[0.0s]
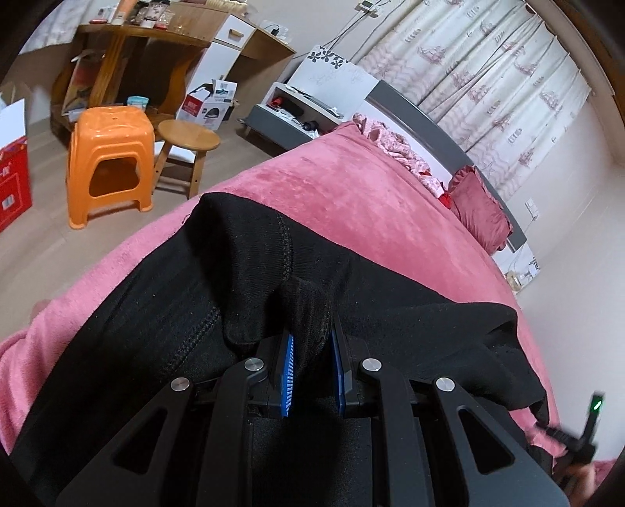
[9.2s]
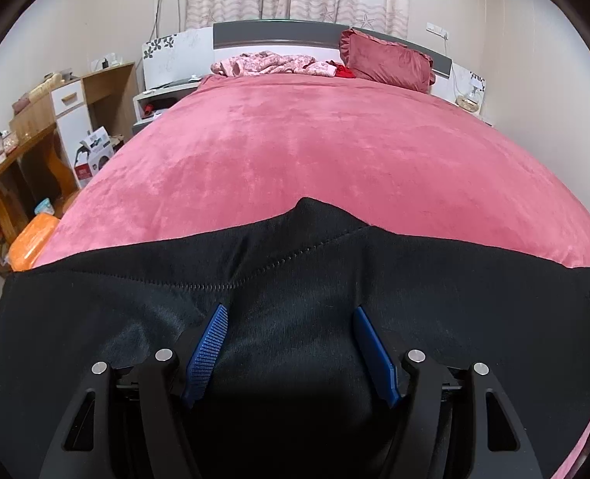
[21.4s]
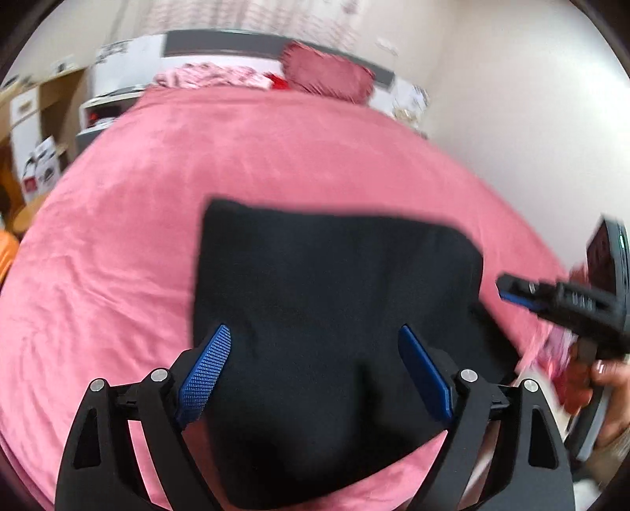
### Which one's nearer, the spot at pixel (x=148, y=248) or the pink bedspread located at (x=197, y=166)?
spot at pixel (x=148, y=248)

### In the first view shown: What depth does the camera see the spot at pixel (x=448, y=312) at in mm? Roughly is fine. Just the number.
133

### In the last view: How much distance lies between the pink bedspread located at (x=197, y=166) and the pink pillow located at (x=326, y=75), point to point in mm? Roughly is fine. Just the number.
1486

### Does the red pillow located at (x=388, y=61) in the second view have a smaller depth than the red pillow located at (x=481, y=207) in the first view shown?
Yes.

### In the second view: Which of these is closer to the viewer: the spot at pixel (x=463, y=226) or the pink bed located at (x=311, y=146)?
spot at pixel (x=463, y=226)

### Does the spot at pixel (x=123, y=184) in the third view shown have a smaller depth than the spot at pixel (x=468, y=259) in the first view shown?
Yes.

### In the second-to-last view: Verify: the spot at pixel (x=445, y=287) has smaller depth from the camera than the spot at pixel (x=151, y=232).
Yes.

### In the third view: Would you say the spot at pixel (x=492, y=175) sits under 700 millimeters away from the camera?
No.

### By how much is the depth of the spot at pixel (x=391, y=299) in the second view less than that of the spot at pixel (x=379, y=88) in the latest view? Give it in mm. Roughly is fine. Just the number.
1467

